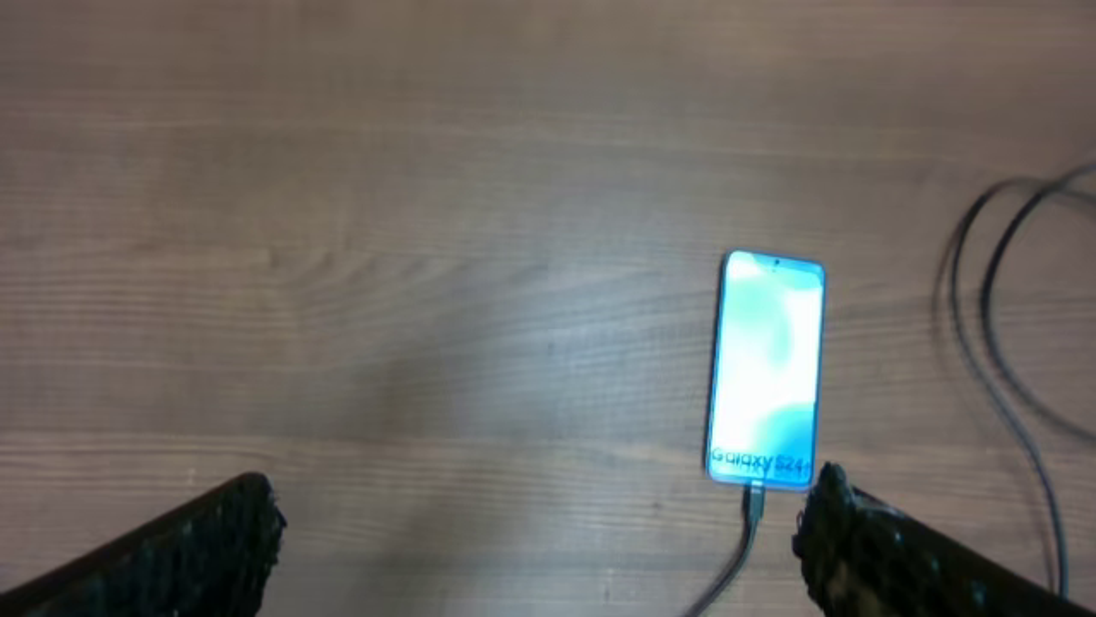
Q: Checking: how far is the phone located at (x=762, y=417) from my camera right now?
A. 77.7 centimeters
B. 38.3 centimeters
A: B
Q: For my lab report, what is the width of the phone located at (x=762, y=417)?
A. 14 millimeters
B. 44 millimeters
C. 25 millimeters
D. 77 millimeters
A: D
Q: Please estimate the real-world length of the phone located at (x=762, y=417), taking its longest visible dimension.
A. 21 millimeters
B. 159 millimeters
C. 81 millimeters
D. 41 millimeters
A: B
